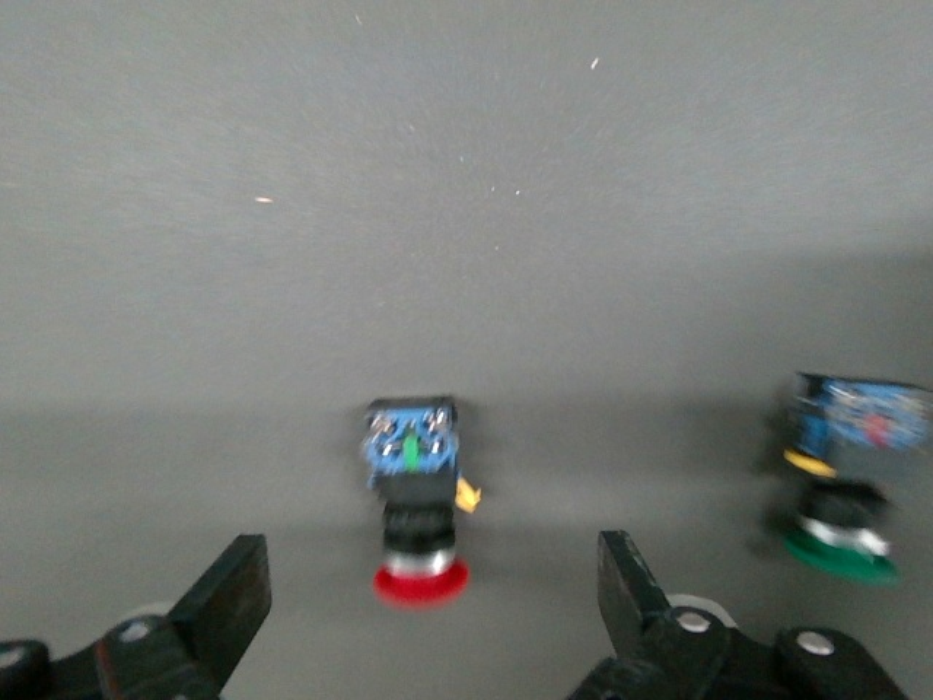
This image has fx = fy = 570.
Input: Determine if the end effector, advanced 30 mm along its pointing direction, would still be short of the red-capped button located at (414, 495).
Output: yes
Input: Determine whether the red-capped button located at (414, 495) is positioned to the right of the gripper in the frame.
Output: no
